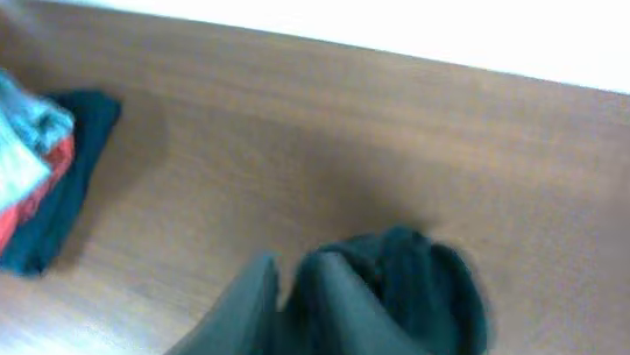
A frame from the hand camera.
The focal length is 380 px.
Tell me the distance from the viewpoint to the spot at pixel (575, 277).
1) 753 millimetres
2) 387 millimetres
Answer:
2)
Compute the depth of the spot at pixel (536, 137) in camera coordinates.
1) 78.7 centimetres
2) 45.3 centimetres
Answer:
2)
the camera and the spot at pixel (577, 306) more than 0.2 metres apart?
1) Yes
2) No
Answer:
1)
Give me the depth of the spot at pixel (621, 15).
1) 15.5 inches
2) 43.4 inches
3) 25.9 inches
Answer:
1)
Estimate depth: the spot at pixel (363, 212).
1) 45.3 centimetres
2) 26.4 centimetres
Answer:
1)
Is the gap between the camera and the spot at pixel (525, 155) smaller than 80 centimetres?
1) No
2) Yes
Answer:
2)
